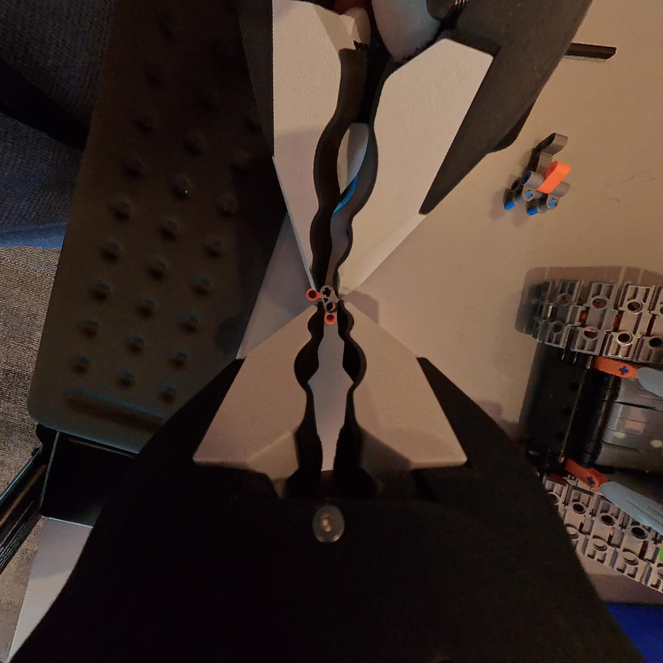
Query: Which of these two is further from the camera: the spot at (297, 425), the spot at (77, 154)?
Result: spot at (77, 154)
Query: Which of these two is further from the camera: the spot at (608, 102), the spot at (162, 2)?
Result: spot at (608, 102)
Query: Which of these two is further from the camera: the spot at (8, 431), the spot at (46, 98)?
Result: spot at (8, 431)
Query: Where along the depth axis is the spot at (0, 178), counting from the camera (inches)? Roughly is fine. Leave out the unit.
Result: 6
